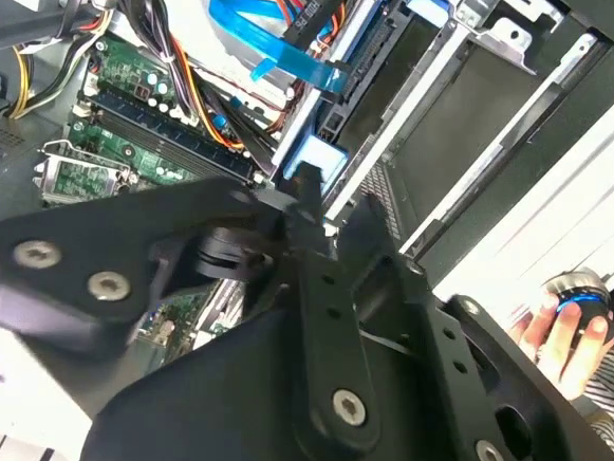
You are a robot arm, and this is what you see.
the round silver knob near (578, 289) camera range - 41 cm
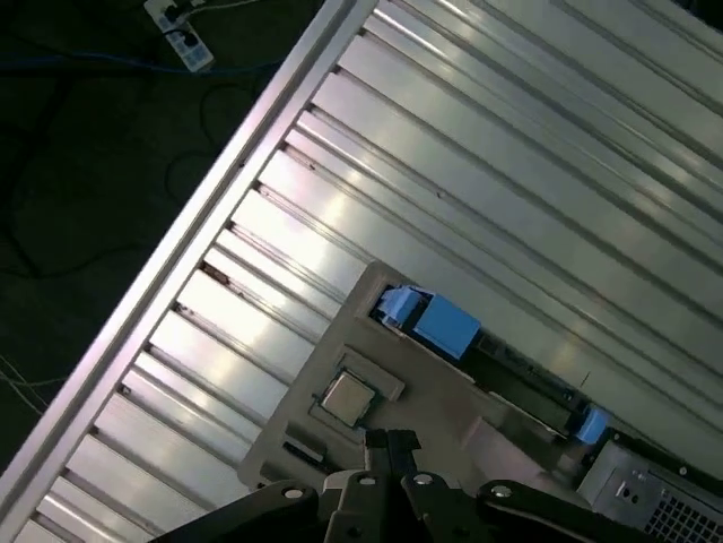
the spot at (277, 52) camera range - 121 cm
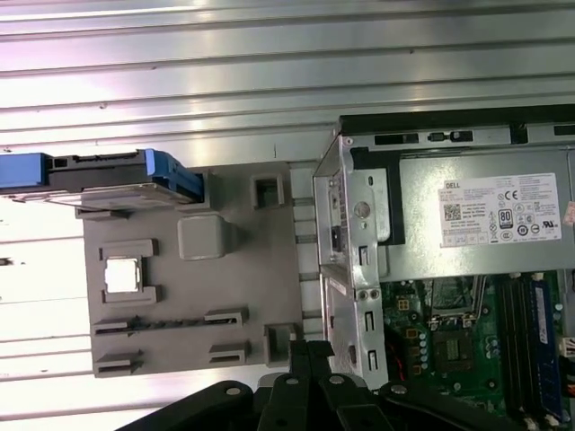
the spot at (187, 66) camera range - 38 cm
